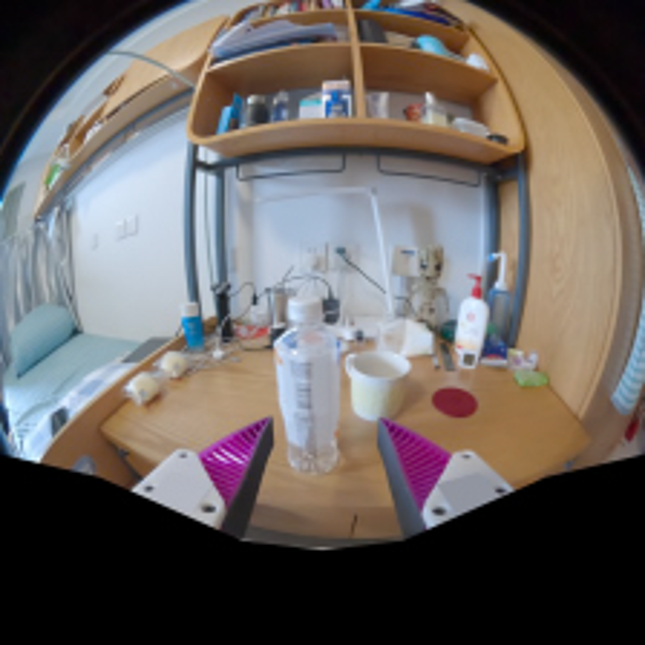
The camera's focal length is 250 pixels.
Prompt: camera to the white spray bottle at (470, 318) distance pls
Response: 19.3 inches.

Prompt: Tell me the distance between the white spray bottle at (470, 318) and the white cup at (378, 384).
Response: It's about 12.6 inches.

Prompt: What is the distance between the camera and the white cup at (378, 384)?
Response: Its depth is about 12.5 inches.

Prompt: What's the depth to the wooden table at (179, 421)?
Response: About 13.1 inches.

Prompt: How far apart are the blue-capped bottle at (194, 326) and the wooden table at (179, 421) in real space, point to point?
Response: It's about 10.0 inches.

